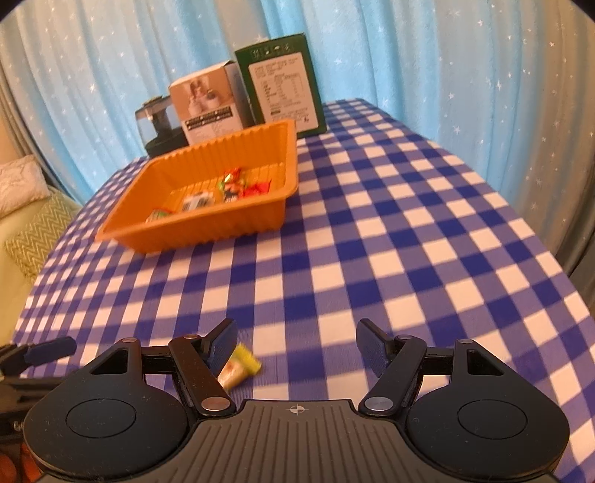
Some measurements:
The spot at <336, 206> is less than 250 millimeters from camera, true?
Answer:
No
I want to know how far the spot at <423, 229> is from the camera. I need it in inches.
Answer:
About 10.7 inches
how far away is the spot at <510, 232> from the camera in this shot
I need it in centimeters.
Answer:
About 23.6 centimeters
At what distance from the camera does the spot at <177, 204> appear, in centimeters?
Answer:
About 42.6 centimeters
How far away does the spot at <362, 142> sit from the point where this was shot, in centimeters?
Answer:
About 43.4 centimeters
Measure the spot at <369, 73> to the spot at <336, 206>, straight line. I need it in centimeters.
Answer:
About 56.6 centimeters
